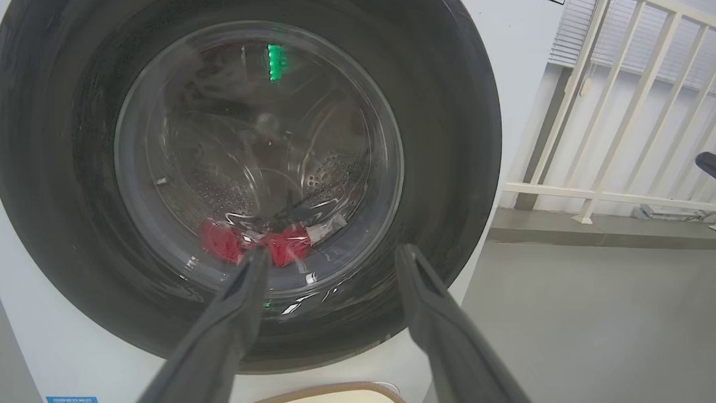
In three-dimensional space, how far apart are the white railing at x=604, y=103 and the surface at x=140, y=137?
A: 185.0 centimetres B: 385.6 centimetres
Answer:
A
Can you tell if the surface at x=44, y=241 is more than 70 centimetres away from the camera?
A: Yes B: No
Answer:
B
Checking: how far is the surface at x=107, y=230 from the surface at x=413, y=108?
A: 34.0 centimetres B: 63.4 centimetres
Answer:
A
What's the distance from my viewpoint to the white railing at x=604, y=103?
A: 153.8 centimetres B: 70.9 centimetres
Answer:
A
